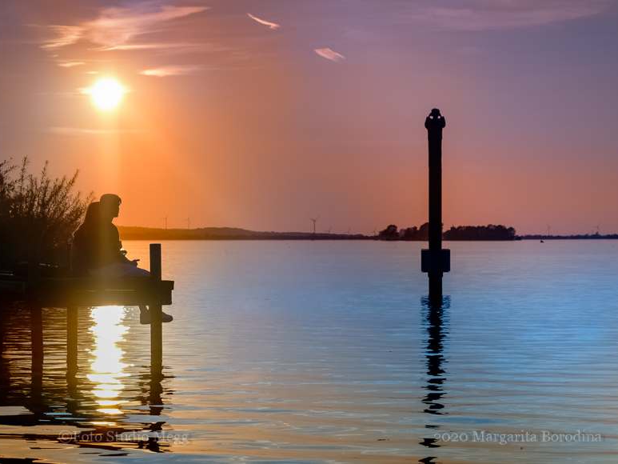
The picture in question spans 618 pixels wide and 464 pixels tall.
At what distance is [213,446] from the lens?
1153cm

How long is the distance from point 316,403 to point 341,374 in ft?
12.5

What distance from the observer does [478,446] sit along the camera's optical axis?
11531 millimetres

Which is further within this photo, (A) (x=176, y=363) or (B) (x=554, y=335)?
(B) (x=554, y=335)

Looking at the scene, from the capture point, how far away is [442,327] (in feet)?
98.8

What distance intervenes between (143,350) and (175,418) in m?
9.32

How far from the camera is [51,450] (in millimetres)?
11202

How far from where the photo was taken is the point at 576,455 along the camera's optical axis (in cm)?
1106

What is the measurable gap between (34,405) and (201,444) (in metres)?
4.13

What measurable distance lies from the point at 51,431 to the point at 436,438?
5.29 m

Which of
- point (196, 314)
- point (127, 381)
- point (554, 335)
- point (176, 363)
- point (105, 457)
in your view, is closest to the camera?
point (105, 457)

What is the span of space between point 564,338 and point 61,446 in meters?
18.6

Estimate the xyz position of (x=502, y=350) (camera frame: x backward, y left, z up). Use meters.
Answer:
(-23.07, -5.04, -3.09)

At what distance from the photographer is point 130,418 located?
13.3m

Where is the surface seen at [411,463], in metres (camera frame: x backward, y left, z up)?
(-10.57, -1.22, -2.76)

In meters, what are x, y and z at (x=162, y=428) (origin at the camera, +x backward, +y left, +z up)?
(-12.63, 2.07, -2.78)

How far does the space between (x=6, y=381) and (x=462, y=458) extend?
988cm

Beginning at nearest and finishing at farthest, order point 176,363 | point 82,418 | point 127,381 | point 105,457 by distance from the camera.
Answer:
point 105,457
point 82,418
point 127,381
point 176,363

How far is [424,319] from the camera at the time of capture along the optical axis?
33.6 meters

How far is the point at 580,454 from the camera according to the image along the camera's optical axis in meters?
11.1

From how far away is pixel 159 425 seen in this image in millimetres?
12839

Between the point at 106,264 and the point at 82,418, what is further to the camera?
the point at 106,264

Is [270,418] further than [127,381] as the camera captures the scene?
No
